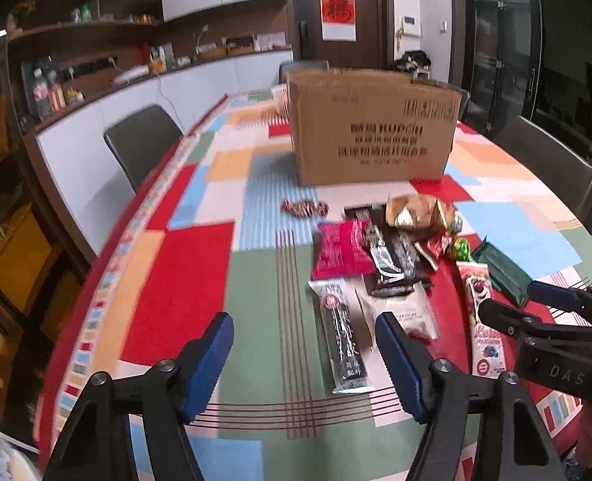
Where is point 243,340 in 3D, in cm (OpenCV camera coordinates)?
(-4.3, 8.1, 19.2)

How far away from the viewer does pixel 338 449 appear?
0.403ft

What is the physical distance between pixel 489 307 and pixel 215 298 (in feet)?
0.742

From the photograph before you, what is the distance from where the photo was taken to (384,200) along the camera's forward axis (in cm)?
32.1

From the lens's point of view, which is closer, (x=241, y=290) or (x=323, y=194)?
(x=241, y=290)

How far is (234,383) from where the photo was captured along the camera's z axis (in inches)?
6.47

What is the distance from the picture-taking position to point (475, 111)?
1425 millimetres

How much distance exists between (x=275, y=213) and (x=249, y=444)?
0.834 feet

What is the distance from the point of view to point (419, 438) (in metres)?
0.118

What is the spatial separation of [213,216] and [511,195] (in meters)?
0.498

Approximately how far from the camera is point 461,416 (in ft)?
0.149

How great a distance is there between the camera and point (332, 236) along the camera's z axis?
0.764 feet

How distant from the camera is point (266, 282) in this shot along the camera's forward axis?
23.5 cm

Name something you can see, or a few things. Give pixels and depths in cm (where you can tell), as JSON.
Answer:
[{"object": "open cardboard box", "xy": [373, 123], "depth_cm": 28.6}, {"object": "long black-and-white bar", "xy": [343, 337], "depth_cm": 17.3}, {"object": "counter", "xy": [100, 95]}, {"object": "table", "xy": [176, 284], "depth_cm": 23.9}, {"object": "pink packet", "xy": [339, 250], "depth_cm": 22.4}, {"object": "white packet", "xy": [405, 312], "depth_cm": 17.1}]

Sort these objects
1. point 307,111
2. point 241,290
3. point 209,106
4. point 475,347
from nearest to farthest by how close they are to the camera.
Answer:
1. point 475,347
2. point 241,290
3. point 307,111
4. point 209,106

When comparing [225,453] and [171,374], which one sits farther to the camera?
[225,453]

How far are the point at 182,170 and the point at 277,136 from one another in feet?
0.726

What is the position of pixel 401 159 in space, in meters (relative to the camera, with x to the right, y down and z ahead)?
(0.149, -0.116, 0.325)
